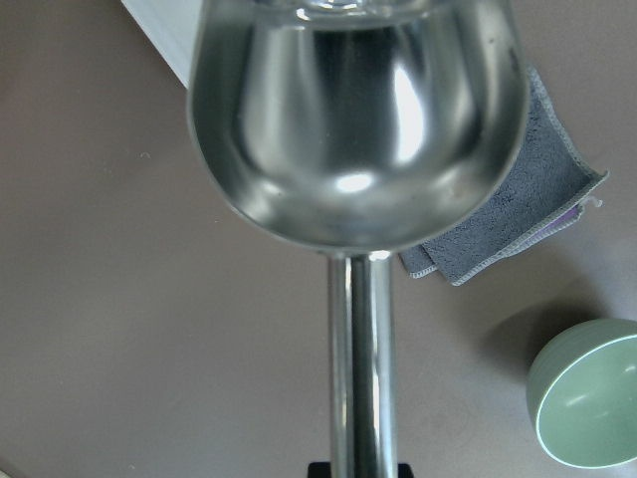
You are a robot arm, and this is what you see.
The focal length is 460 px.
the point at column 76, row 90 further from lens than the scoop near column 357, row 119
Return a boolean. True
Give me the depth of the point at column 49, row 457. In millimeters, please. It's about 403 millimeters away.
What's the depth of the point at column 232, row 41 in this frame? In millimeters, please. It's roughly 127 millimeters from the lens.
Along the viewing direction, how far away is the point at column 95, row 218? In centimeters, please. Around 32.1 centimeters.
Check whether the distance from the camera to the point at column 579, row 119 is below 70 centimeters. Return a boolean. True
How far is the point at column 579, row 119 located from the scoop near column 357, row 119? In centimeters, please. 26.6 centimeters or so.
